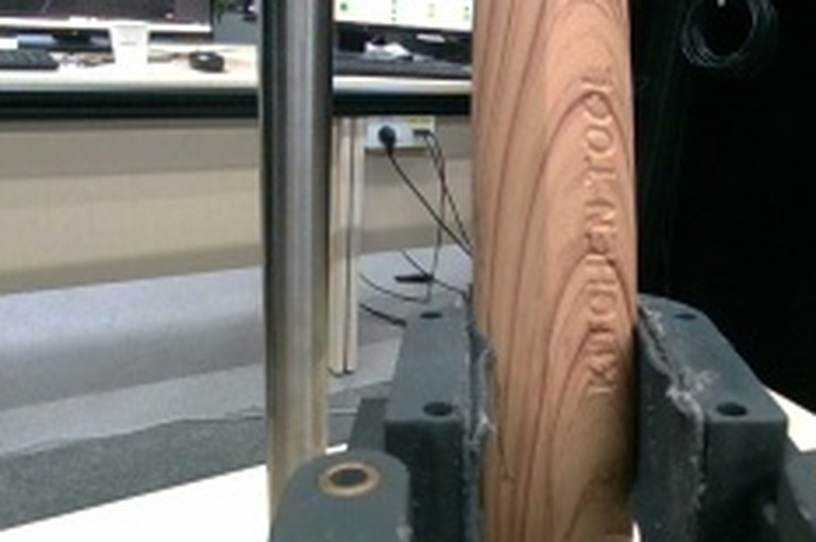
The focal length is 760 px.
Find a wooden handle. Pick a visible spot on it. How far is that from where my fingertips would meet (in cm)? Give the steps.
Where the fingertips would meet: pixel (555, 355), depth ~ 11.4 cm
Wooden handle: pixel (555, 124), depth ~ 9.4 cm
Forward = object depth - fingertip depth = 9.4 - 11.4 = -2.0 cm
Right of the fingertips ~ -0.2 cm
Down from the fingertips ~ -3.0 cm
Distance = sqrt(forward**2 + right**2 + down**2) = sqrt((-2.0)**2 + (-0.2)**2 + (-3.0)**2) = 3.6 cm
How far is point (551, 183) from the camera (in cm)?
9.4
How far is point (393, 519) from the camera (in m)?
0.065
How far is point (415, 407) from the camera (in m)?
0.080
